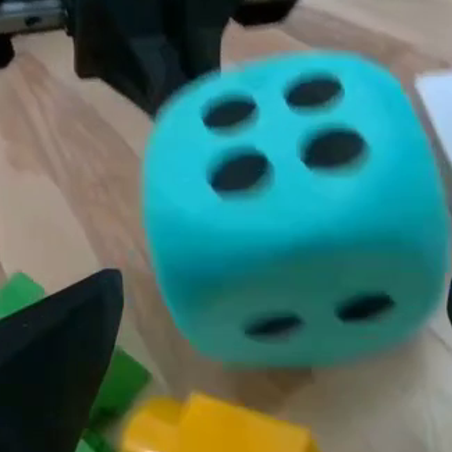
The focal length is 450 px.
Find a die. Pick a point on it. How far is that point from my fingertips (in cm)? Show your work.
Where the fingertips would meet: at (288, 289), depth: about 10.9 cm
Die: at (295, 217), depth: about 9.7 cm
Ahead = object depth - fingertip depth = 9.7 - 10.9 = -1.2 cm
Right of the fingertips: about 0.0 cm
Down from the fingertips: about -1.7 cm
Total distance = sqrt(ahead^2 + right^2 + down^2) = sqrt((-1.2)^2 + 0.0^2 + (-1.7)^2) = 2.1 cm
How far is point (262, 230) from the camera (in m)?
0.098
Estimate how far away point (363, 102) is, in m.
0.108
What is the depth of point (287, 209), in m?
0.098
